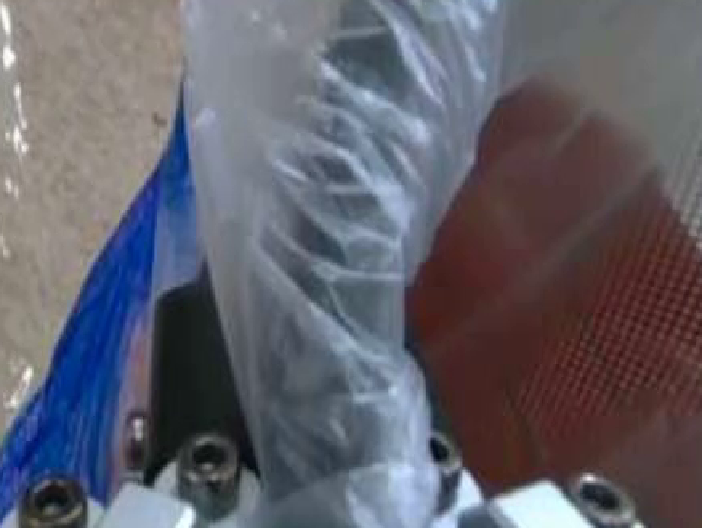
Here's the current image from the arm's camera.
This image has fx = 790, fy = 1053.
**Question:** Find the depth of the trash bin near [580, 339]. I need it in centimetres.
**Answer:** 23.2 centimetres.

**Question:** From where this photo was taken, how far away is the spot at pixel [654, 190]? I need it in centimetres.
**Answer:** 21.6 centimetres.

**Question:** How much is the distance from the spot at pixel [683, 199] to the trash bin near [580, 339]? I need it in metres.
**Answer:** 0.037 metres.

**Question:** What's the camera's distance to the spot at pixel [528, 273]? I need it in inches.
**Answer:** 9.0 inches.

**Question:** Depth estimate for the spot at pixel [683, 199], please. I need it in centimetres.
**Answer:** 21.8 centimetres.

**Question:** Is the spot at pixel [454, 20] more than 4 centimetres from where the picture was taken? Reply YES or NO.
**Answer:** YES.

